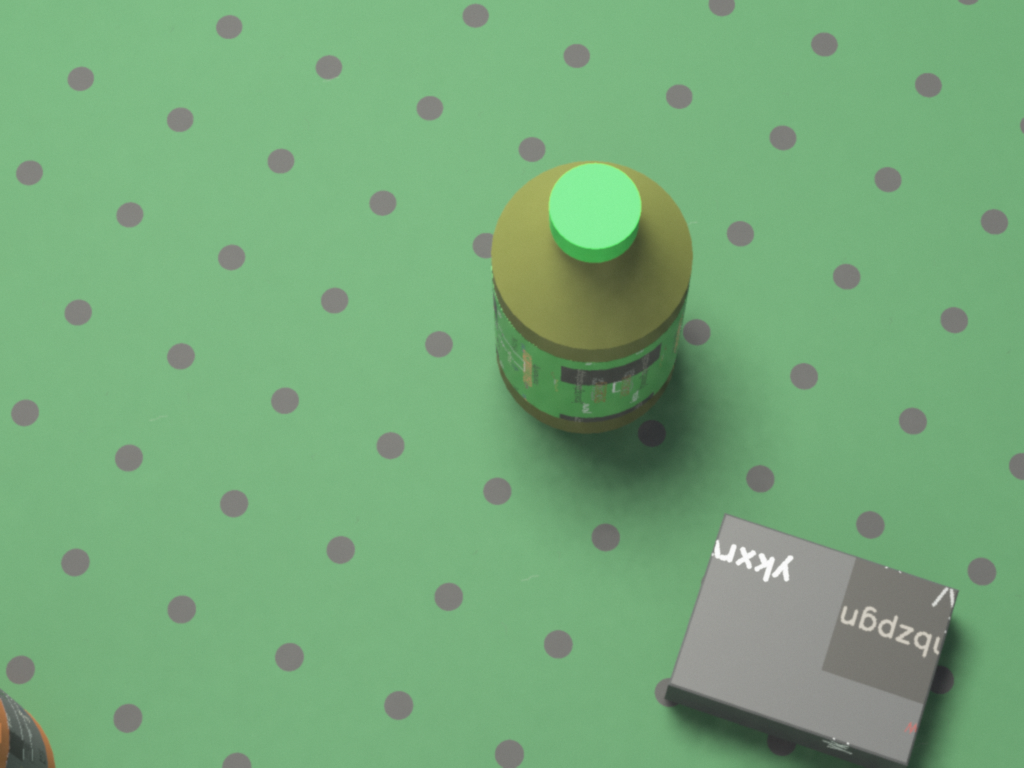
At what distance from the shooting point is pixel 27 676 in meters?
0.873

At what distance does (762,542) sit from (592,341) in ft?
0.360

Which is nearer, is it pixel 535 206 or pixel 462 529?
pixel 535 206

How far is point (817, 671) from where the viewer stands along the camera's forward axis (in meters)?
0.841

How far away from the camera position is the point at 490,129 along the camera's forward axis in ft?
3.081

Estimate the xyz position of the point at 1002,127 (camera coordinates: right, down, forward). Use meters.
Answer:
(0.195, -0.102, 0.937)

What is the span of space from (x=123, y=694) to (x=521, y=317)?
21.1 cm

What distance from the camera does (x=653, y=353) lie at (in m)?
0.833

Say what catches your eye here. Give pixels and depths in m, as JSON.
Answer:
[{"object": "box", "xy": [812, 645], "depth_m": 0.844}]

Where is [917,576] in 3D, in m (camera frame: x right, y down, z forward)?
(0.147, 0.070, 0.852)

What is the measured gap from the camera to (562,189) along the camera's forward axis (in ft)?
2.545

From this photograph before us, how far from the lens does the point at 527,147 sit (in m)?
0.937

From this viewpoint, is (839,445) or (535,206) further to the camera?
(839,445)

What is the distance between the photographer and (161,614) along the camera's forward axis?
88.0 cm

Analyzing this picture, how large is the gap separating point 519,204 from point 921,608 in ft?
0.676

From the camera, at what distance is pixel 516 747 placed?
863 millimetres

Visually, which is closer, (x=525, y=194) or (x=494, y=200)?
(x=525, y=194)

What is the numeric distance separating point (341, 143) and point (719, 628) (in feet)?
0.819
